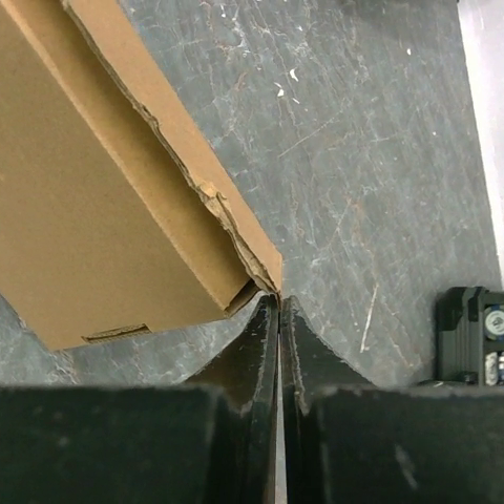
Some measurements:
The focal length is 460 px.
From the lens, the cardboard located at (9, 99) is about 12 centimetres away.
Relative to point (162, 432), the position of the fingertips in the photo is higher.
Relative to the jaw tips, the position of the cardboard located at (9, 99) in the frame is higher.
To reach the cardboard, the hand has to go left.
